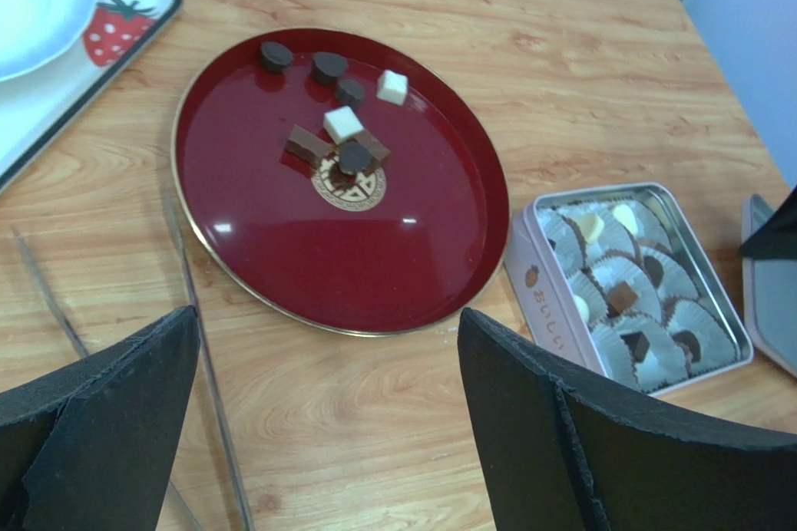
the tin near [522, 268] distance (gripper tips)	33.8 cm
